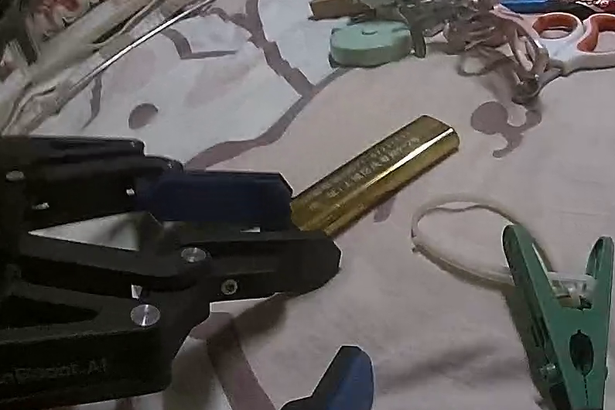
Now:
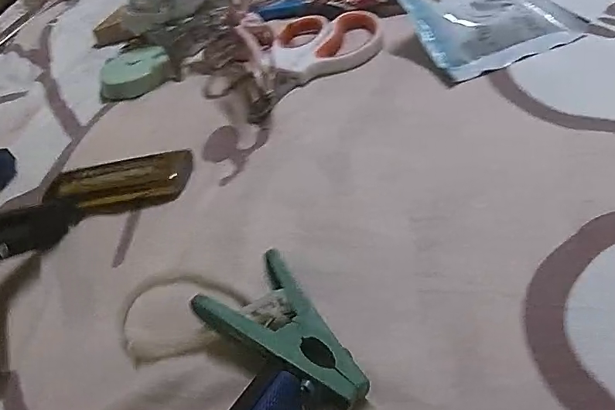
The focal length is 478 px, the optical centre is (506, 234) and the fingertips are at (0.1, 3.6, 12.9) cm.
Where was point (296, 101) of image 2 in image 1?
[561, 89]
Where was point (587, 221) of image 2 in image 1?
out of view
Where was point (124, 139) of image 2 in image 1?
[368, 102]
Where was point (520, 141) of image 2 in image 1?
out of view
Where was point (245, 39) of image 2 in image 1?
[512, 21]
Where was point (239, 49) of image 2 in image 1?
[494, 34]
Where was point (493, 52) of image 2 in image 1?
out of view
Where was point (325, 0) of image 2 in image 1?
out of view
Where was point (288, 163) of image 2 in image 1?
[567, 145]
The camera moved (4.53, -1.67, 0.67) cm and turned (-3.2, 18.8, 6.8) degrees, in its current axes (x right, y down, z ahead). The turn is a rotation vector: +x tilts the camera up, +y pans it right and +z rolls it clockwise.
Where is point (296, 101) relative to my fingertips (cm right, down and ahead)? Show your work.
In image 1: (561, 89)
Lens distortion: too large to triangulate
Estimated depth ≈ 19.9 cm
Right of the camera ≈ -9.7 cm
Down from the camera ≈ -6.1 cm
From the fingertips = (right, down, depth) - fingertips = (-9.7, -6.1, 19.9) - (0.1, 3.6, 12.9) = (-9.8, -9.7, 7.0) cm
Between the fingers? no
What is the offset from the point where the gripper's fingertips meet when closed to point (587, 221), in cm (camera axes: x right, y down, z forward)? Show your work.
In image 1: out of view, so can't triangulate
Estimated depth ≈ 15.5 cm
Right of the camera = (x - centre x) × depth / focal length = (587 - 506) × 15.5 / 478 = 2.6 cm
Down from the camera = (y - centre y) × depth / focal length = (221 - 234) × 15.5 / 478 = -0.4 cm
From the fingertips = (right, down, depth) - fingertips = (2.6, -0.4, 15.5) - (0.1, 3.6, 12.9) = (2.5, -4.0, 2.6) cm
Between the fingers? no
